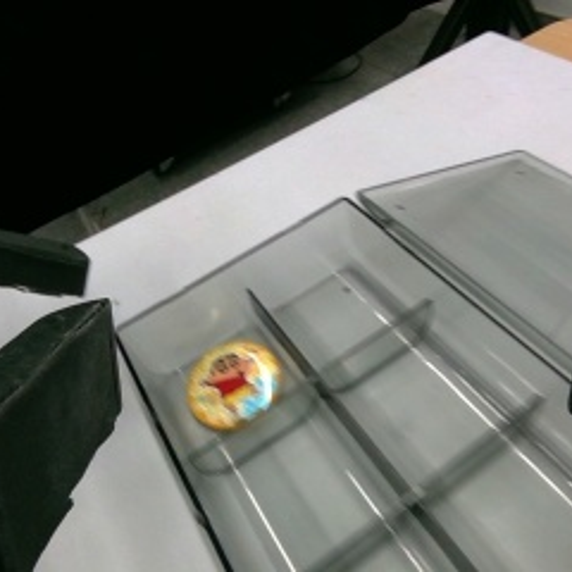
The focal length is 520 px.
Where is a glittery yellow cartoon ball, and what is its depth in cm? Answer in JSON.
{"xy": [234, 377], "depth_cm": 23.3}
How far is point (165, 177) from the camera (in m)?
1.403
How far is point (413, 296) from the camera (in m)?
0.234
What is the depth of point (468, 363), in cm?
21.7
